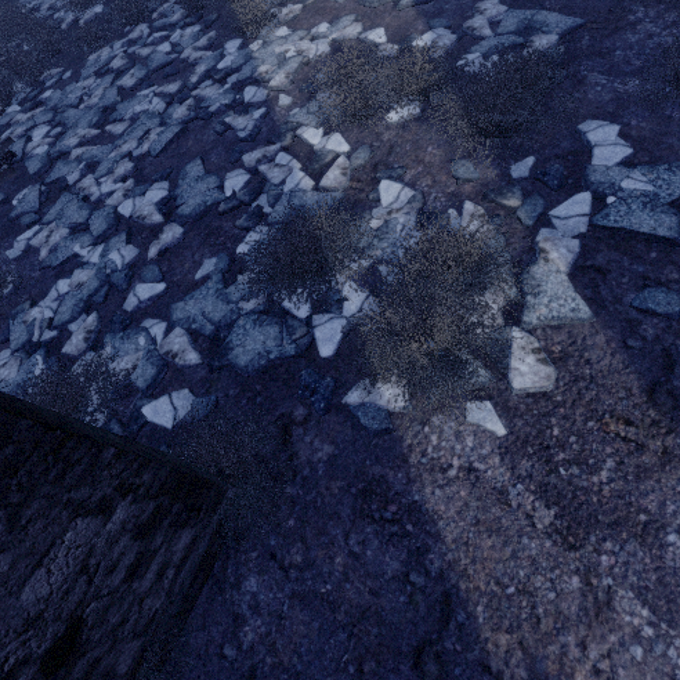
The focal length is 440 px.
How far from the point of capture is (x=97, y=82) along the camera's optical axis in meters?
7.77

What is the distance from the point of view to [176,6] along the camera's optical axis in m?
8.58

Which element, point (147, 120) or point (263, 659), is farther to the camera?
point (147, 120)

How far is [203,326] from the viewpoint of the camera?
13.7 feet

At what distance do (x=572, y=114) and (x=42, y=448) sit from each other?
16.4ft

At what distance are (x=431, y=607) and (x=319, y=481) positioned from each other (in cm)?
105

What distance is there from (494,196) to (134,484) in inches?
140

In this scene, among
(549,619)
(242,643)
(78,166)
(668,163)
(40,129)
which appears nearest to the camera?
(549,619)

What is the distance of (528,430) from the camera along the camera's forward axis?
294 centimetres

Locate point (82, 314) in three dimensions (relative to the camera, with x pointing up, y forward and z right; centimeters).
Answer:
(29, 483, -274)

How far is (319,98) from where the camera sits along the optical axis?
5.19m

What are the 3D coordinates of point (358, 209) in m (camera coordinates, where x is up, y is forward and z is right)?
(1.28, 4.24, 0.19)

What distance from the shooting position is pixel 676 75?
12.9ft

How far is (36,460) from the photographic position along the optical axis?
1.88 meters

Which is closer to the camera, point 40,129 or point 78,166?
point 78,166

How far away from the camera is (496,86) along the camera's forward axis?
4111mm

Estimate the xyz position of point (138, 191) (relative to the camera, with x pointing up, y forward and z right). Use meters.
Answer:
(1.92, 5.70, -2.57)

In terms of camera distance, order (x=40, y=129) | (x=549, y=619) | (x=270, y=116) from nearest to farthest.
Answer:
(x=549, y=619), (x=270, y=116), (x=40, y=129)

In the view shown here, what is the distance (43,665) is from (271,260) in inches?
118

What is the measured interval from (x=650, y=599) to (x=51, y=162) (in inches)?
341

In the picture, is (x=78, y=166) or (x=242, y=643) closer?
(x=242, y=643)

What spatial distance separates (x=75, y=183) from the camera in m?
6.33

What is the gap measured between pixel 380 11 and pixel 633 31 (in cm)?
349
